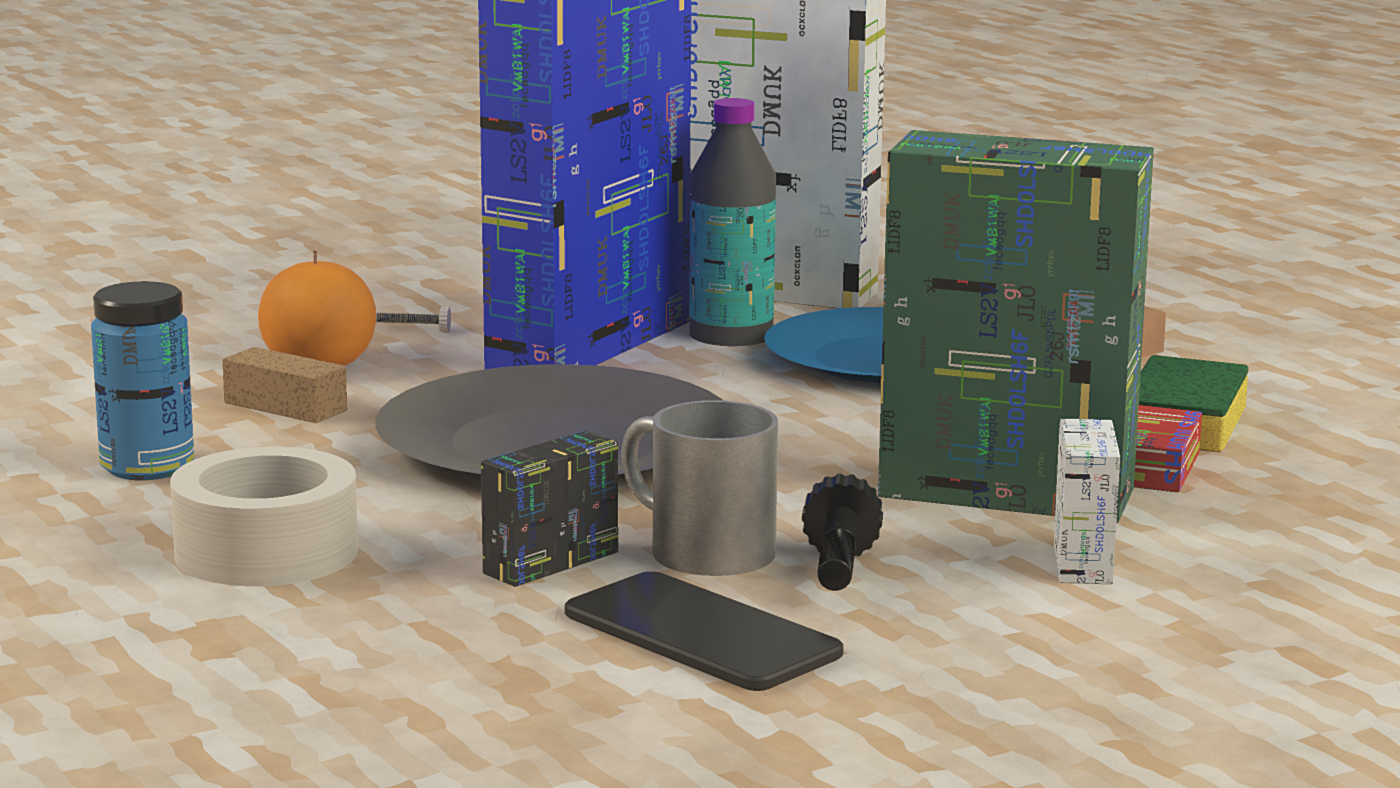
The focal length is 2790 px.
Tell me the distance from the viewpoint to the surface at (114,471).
1.78 m
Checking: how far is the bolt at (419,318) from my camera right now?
2.09 m
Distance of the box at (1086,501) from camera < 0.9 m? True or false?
false
